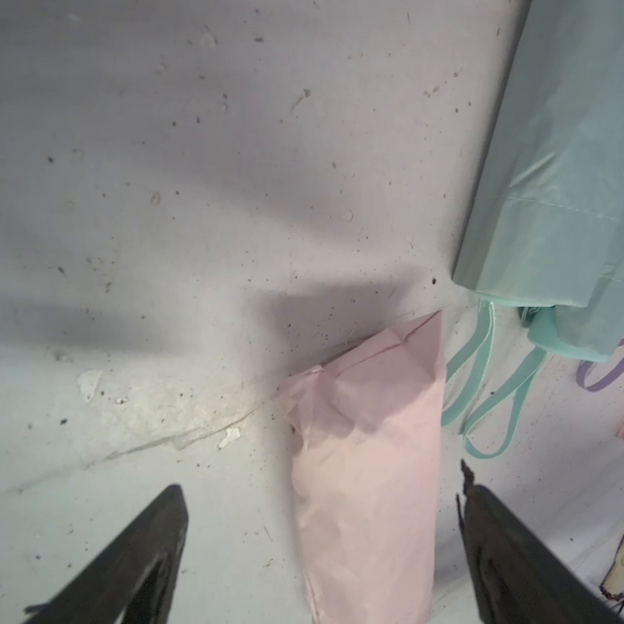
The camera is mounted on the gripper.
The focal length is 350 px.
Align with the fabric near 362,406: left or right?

right

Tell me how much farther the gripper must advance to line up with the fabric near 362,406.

3.1 centimeters

